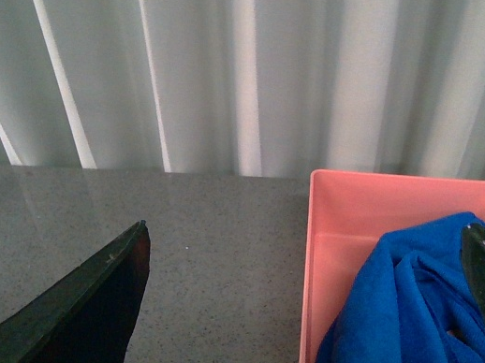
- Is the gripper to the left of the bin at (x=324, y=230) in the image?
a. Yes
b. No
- a. Yes
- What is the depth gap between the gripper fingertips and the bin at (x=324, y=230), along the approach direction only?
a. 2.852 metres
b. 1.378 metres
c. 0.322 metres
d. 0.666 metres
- c. 0.322 metres
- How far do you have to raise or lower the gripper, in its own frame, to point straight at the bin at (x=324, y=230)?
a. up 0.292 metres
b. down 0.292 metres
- b. down 0.292 metres
